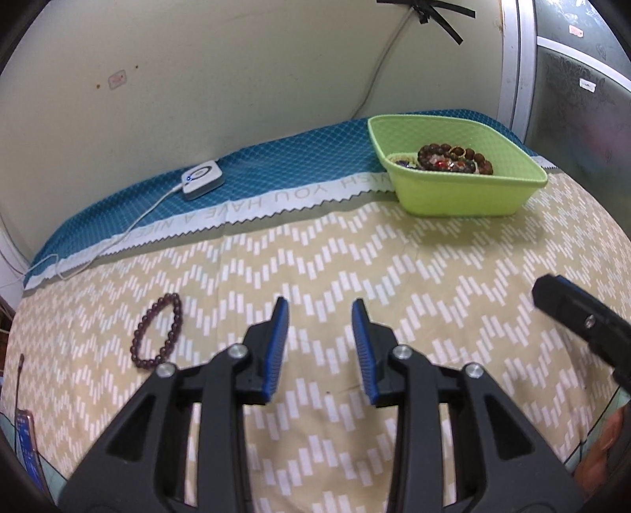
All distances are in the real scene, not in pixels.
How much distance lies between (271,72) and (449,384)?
392mm

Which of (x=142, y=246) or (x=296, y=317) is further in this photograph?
(x=142, y=246)

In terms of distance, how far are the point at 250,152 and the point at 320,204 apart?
7.60 inches

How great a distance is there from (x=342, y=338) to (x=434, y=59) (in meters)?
0.477

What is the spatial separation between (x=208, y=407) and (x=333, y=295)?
0.379 ft

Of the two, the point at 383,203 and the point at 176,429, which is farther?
the point at 383,203

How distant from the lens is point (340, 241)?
0.627 ft

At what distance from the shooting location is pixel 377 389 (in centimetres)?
6.4

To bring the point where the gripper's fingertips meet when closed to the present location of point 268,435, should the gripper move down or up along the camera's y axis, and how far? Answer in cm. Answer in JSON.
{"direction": "down", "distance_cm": 6.4}

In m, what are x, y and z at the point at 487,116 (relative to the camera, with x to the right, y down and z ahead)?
(0.377, -0.296, 0.381)

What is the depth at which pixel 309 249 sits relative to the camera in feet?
0.622

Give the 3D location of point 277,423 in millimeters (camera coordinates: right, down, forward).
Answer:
(-22, 93, 105)

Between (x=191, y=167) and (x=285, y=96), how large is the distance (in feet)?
0.619

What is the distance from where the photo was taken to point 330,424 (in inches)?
4.03

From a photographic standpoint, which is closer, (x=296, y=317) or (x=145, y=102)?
(x=296, y=317)

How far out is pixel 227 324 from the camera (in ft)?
0.498

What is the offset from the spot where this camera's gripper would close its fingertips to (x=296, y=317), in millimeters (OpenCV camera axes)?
(-14, 8, 20)

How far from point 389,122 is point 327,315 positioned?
253 millimetres

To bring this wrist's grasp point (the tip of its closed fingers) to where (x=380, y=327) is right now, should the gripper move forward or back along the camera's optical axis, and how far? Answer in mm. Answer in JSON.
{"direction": "back", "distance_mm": 38}

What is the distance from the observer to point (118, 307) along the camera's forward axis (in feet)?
0.554

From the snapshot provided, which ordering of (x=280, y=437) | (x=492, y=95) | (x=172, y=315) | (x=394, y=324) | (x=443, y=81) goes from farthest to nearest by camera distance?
(x=492, y=95) > (x=443, y=81) > (x=172, y=315) > (x=394, y=324) > (x=280, y=437)

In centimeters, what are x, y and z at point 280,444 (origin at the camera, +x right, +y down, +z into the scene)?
(-2.0, 10.2, 9.6)

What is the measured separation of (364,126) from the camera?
352 millimetres

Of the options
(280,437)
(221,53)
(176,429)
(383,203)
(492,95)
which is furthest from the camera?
(492,95)

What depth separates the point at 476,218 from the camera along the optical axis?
0.621 feet

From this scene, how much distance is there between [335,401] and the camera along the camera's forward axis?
0.365 feet

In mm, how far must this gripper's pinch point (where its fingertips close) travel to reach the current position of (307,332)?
21
